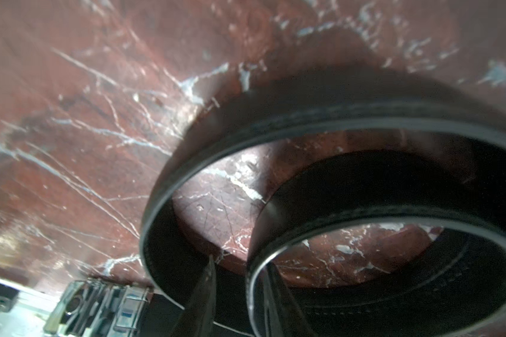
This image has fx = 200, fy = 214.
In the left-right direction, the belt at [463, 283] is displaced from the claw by 12 centimeters to the right.
